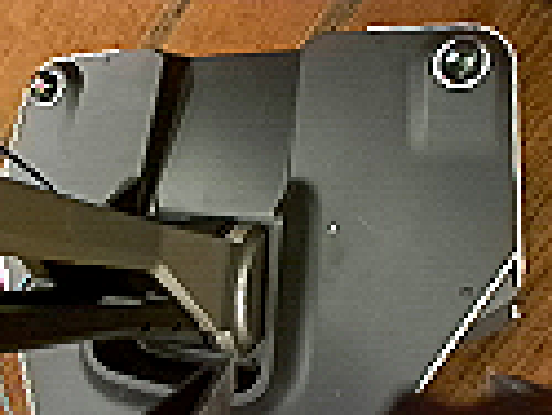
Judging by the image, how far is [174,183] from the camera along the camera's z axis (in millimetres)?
503

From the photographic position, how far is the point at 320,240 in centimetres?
41.1

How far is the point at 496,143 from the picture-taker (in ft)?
1.266

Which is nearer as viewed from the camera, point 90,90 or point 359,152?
point 359,152

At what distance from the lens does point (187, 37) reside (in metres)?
0.846

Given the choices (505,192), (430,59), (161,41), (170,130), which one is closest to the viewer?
(505,192)

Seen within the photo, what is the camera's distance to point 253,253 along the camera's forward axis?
0.400 meters

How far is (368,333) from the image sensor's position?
1.255ft

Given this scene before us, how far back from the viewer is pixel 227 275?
392mm

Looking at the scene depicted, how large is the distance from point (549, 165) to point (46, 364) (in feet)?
2.432

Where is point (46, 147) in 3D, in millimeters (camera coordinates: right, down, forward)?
(-299, -78, 539)

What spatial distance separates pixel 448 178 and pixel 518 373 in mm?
380

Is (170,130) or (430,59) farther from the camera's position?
(170,130)

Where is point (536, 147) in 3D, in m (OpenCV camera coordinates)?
(0.408, -0.093, 0.599)

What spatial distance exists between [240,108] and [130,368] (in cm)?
32.6

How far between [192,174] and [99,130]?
13.5cm

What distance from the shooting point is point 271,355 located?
391 mm

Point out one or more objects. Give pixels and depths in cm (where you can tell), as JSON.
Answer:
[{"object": "ringed screw", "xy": [457, 64], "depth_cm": 40.3}, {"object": "plate", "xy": [404, 222], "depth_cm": 39.9}, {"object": "tan-grey bar", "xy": [72, 236]}]
